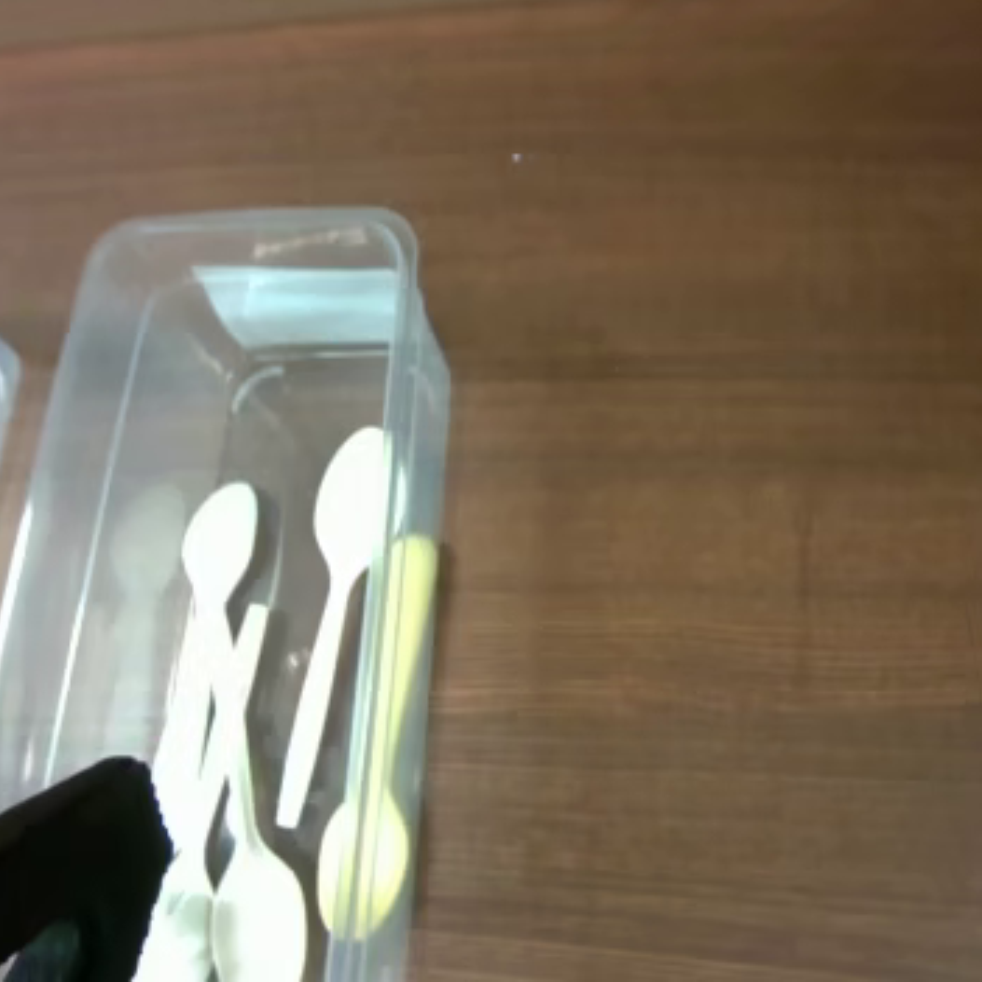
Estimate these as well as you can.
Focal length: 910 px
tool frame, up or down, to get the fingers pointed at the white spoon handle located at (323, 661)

Down.

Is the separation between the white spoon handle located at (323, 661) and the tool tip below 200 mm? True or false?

False.

